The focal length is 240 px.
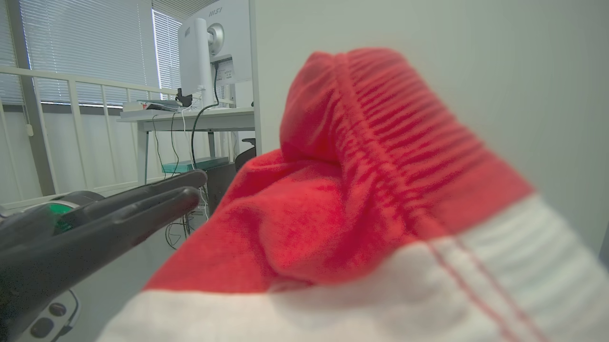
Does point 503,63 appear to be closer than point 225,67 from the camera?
Yes

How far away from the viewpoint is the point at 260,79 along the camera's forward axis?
0.798m

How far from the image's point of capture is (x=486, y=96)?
54.9 centimetres

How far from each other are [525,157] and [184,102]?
1.267 metres

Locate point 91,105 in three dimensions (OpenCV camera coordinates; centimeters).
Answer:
(-130.6, -40.3, 142.2)

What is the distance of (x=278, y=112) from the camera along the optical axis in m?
0.781

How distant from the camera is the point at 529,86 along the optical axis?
51.1cm

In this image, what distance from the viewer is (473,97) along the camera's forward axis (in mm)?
561

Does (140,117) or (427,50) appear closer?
(427,50)

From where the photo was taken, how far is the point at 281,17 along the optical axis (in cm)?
72.5

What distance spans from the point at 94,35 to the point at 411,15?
181.6cm

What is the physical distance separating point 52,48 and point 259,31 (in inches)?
49.86

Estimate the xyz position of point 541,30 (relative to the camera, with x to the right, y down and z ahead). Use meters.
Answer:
(0.520, -0.304, 0.479)

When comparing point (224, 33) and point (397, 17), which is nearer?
point (397, 17)

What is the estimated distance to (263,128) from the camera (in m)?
0.812

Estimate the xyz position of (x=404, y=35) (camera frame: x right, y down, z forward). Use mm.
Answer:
(261, -344, 595)

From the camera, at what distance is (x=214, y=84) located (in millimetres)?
1005

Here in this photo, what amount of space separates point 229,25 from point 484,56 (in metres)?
0.874

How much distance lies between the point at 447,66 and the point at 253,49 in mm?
583

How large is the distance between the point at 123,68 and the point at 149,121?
36.05 inches

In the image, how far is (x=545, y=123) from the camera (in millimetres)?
510
